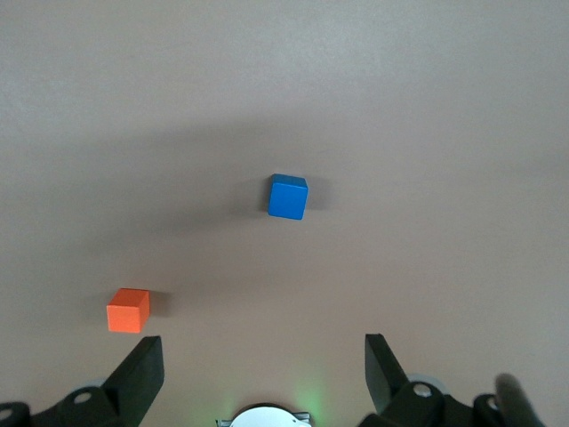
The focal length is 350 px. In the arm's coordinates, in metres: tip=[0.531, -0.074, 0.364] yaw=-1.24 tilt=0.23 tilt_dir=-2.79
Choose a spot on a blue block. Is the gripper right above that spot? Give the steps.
Blue block: at (289, 190)
Going straight down, the gripper lands at: (275, 169)
Offset right in the picture ≈ 0.020 m
Offset up in the picture ≈ -0.019 m
Picture right, in the arm's axes = (cos(yaw), sin(yaw)) = (cos(-1.24), sin(-1.24)) = (0.325, -0.946)
Picture up, in the arm's axes = (-sin(yaw), cos(yaw)) = (0.946, 0.325)
Move = offset right × picture right + offset up × picture up = 0.020 × (0.325, -0.946) + (-0.019) × (0.946, 0.325) = (-0.011, -0.025) m
Goal = tip + move = (0.531, -0.074) + (-0.011, -0.025) = (0.520, -0.099) m
Length of the move = √((-0.011)² + (-0.025)²) = 0.027 m
Lined up (within 0.02 m)? 0.027 ≥ 0.02, so no
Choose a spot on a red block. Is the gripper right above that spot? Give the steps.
Red block: at (129, 306)
Going straight down, the gripper lands at: (275, 169)
Offset right in the picture ≈ -0.230 m
Offset up in the picture ≈ -0.202 m
Picture right, in the arm's axes = (cos(yaw), sin(yaw)) = (cos(-1.24), sin(-1.24)) = (0.325, -0.946)
Picture up, in the arm's axes = (-sin(yaw), cos(yaw)) = (0.946, 0.325)
Move = offset right × picture right + offset up × picture up = -0.230 × (0.325, -0.946) + (-0.202) × (0.946, 0.325) = (-0.266, 0.152) m
Goal = tip + move = (0.531, -0.074) + (-0.266, 0.152) = (0.265, 0.078) m
Length of the move = √((-0.266)² + 0.152²) = 0.306 m
Lined up (within 0.02 m)? 0.306 ≥ 0.02, so no
